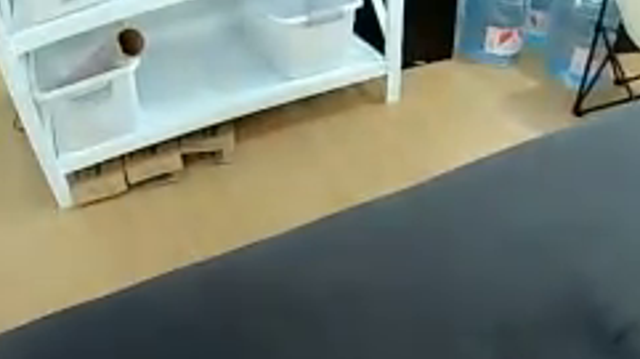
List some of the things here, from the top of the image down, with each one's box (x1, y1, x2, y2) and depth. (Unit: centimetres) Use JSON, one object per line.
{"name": "white metal shelf", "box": [58, 24, 388, 176], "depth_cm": 169.7}
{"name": "white plastic bin", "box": [35, 51, 141, 154], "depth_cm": 146.7}

